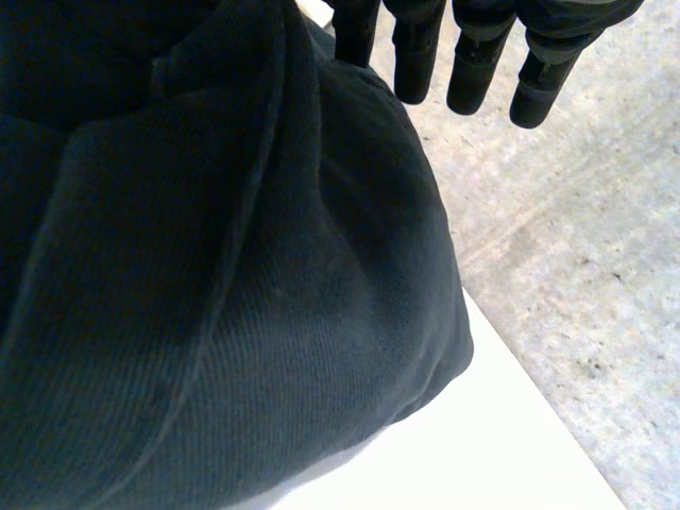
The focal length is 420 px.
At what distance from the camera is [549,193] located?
59.1cm

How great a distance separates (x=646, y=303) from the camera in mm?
511

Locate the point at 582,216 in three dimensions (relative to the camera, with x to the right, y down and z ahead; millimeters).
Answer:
(334, -48, 564)

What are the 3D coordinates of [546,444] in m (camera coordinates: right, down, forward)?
(0.190, 0.174, 0.375)

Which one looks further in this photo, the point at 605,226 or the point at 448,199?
the point at 448,199

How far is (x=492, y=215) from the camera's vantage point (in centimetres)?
62.7

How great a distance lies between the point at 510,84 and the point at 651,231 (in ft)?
0.96

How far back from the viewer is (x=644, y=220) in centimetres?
52.6

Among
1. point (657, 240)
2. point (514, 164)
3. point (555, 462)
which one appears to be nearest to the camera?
point (555, 462)

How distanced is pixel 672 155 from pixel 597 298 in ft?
0.66

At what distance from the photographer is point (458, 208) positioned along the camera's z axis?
2.156ft

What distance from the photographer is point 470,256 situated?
635mm

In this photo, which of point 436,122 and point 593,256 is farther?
point 436,122

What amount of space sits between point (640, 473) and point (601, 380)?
0.11 meters

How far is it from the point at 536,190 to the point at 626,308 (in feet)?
0.64

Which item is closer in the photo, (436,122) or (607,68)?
(607,68)

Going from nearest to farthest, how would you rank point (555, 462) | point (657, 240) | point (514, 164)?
point (555, 462) < point (657, 240) < point (514, 164)

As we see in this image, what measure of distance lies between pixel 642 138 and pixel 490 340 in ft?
1.11

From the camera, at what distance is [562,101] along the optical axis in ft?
1.98

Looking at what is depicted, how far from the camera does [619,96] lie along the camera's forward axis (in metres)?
0.57

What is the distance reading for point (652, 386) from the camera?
1.617 ft

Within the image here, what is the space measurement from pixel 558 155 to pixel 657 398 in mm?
334

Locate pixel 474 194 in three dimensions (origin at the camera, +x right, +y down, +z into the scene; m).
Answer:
(0.213, -0.088, 0.648)
